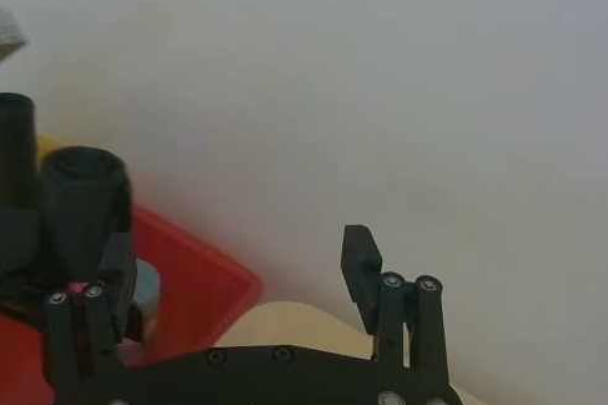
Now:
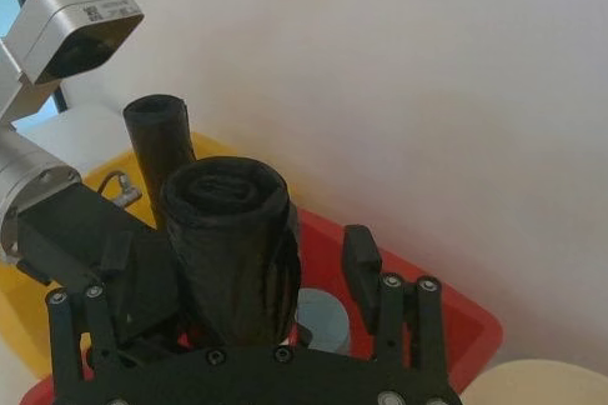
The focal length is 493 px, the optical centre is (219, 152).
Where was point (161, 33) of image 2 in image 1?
hidden
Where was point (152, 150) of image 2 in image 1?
[2, 140]
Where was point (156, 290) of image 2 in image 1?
[24, 244]
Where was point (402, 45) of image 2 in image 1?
[214, 82]
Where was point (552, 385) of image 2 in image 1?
[287, 319]
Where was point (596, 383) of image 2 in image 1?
[311, 314]
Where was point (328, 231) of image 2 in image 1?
[147, 219]
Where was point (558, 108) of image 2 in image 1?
[305, 138]
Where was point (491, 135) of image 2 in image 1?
[266, 152]
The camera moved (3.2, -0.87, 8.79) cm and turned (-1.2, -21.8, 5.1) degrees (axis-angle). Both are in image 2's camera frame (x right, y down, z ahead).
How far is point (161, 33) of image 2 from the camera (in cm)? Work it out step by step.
Match in image 1: hidden, so can't triangulate
Depth by eye: about 54.5 cm
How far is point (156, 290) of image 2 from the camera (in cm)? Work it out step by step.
Match in image 1: (24, 244)
Lens distortion: small
With the camera's turn undone = (24, 244) rotated by (1.2, 21.8, -5.1) degrees = (229, 235)
Parallax in x = 229 - 156 = 73 px
Pixels from centre = 229 - 219 = 10 px
Depth = (focal length * move right - pixels from centre * move ahead) / parallax = (493 * 3.2 - 10 * 8.79) / 73 = (1577.6 - 87.9) / 73 = 1489.7 / 73 = 20.4 cm
